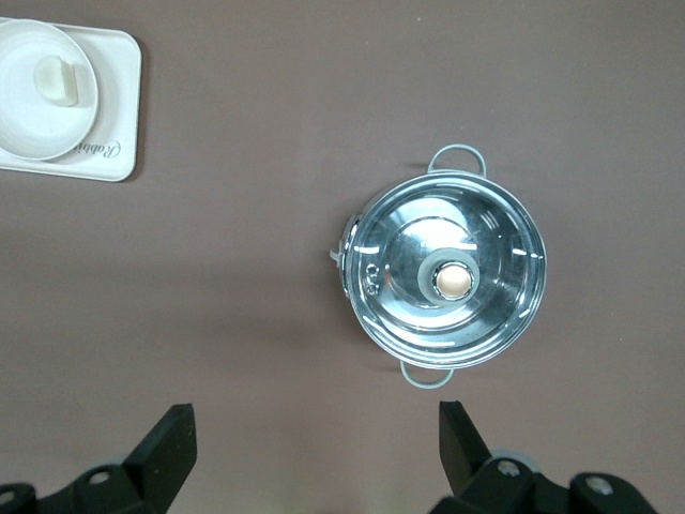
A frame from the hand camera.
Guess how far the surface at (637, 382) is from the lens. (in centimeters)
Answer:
63.6cm.
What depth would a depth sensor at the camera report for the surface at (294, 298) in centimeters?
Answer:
64.7cm.
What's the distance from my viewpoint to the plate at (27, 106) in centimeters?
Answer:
62.9cm.
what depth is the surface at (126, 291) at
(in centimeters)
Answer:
65.8cm.
